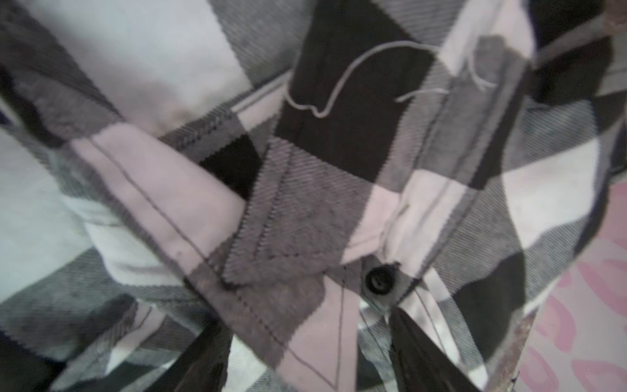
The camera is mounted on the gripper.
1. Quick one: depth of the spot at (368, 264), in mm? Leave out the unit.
90
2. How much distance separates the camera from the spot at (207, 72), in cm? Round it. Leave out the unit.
6
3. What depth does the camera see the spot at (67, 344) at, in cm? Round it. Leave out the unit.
7
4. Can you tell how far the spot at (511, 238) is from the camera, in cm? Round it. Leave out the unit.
10
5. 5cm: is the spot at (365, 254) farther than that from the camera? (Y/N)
Y
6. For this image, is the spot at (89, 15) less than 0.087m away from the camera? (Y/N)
Y
